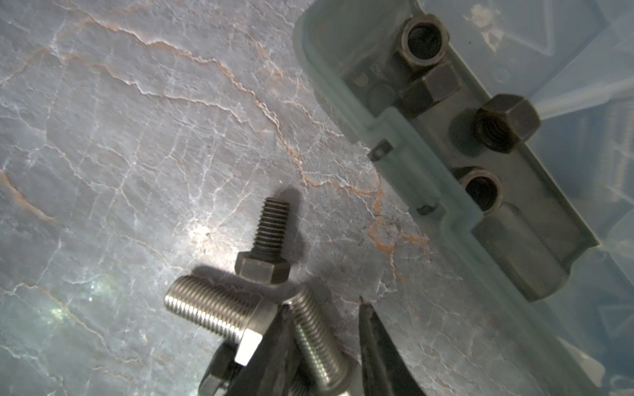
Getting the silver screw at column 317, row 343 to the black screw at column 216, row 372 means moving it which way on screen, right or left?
left

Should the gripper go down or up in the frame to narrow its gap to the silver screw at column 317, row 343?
down

